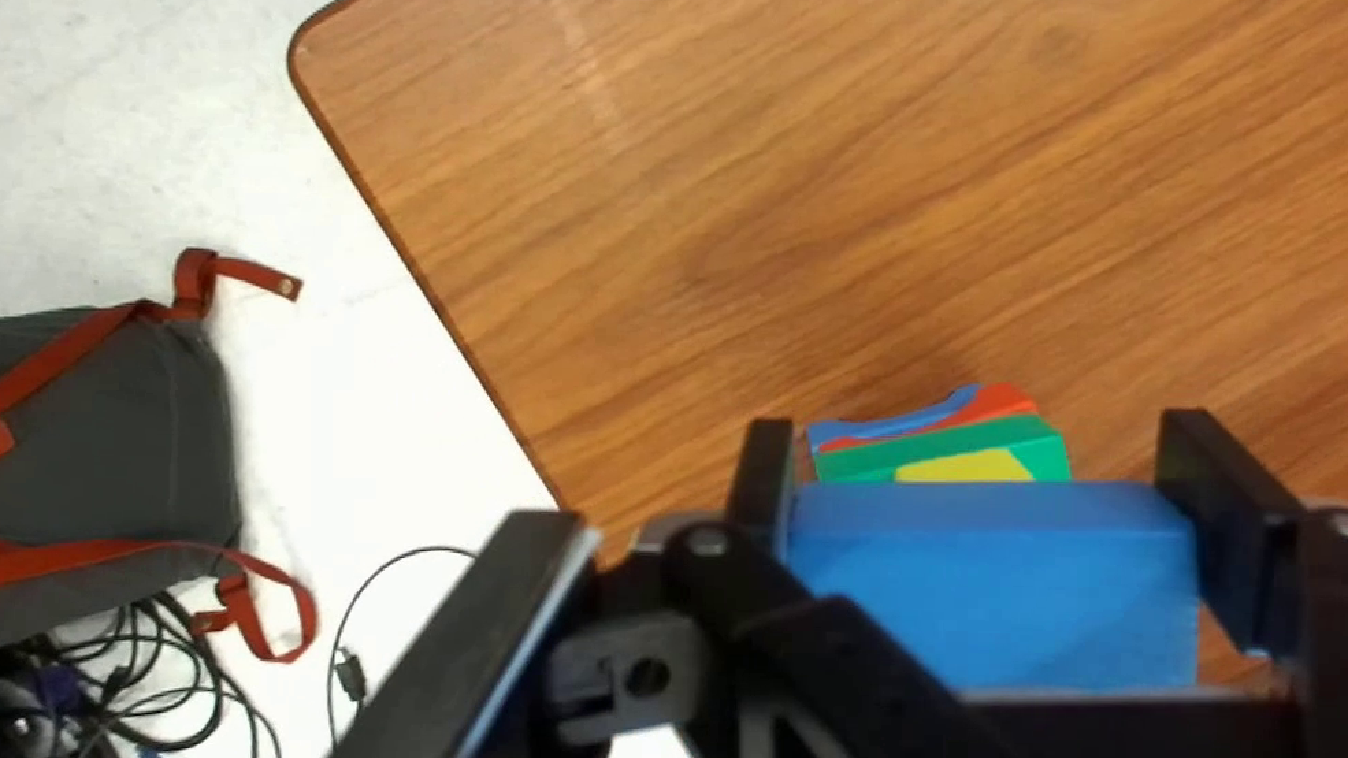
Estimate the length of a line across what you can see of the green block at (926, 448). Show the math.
Actual size ≈ 5.8 cm
Edge pixels: (844, 449), (1065, 447)
Size in pixels = √((1065 - 844)² + (449 - 447)²) = 221 px
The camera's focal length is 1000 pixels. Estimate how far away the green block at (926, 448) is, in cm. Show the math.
Distance from the camera = focal length × actual size / size in pixels = 1000 × 5.8 / 221 = 26.2 cm
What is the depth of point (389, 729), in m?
0.085
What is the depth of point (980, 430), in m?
0.258
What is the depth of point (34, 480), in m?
0.836
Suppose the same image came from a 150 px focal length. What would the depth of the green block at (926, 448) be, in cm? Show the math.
Distance from the camera = focal length × actual size / size in pixels = 150 × 5.8 / 221 = 3.9 cm
